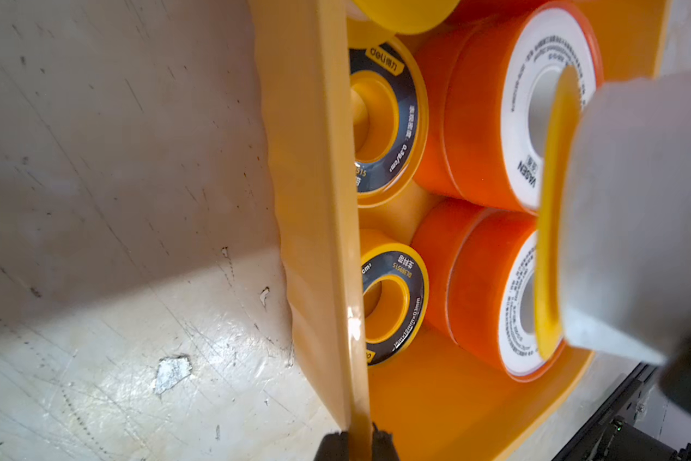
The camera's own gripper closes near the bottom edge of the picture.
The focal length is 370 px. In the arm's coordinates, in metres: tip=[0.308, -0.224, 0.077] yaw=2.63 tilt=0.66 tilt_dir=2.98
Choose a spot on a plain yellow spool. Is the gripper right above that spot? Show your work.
Plain yellow spool: pixel (652, 206)
Going straight down, the gripper lands at: (259, 350)
Offset right in the image ~ 0.020 m
Offset up in the image ~ 0.065 m
Image right, in the arm's axes = (cos(yaw), sin(yaw)) = (cos(2.63), sin(2.63)) = (-0.872, 0.490)
Image up, in the arm's axes = (-sin(yaw), cos(yaw)) = (-0.490, -0.872)
Move = offset right * image right + offset up * image up = 0.020 * (-0.872, 0.490) + 0.065 * (-0.490, -0.872) = (-0.049, -0.047) m
Goal = tip + move = (0.308, -0.224) + (-0.049, -0.047) = (0.259, -0.271) m
Length of the move = sqrt((-0.049)**2 + (-0.047)**2) = 0.068 m
Lined up (within 0.02 m)? 0.068 >= 0.02, so no
